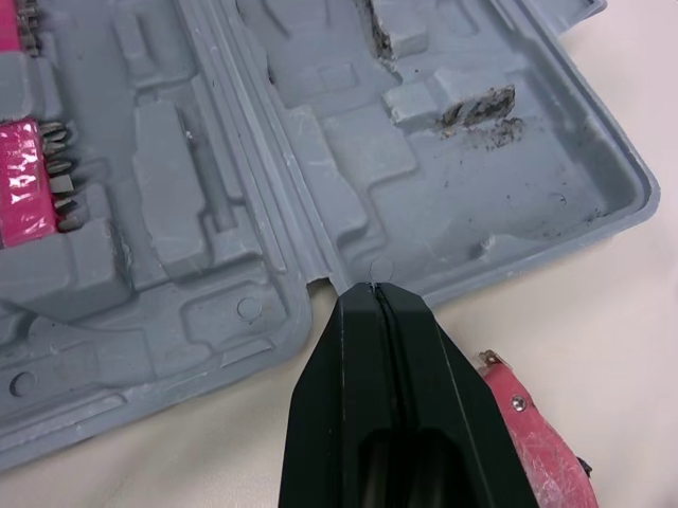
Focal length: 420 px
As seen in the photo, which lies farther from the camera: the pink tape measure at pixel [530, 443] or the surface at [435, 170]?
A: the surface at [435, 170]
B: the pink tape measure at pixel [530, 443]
A
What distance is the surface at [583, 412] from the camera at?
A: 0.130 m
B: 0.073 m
A
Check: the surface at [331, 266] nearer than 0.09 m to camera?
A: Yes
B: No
B
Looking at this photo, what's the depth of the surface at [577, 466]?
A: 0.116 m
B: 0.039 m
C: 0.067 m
A
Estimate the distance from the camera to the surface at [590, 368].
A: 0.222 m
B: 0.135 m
B
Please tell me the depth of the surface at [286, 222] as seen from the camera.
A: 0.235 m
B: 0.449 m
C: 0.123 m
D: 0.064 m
C
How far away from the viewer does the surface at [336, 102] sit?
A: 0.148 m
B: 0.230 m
A
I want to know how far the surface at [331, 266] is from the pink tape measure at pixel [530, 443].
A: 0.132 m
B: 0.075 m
B
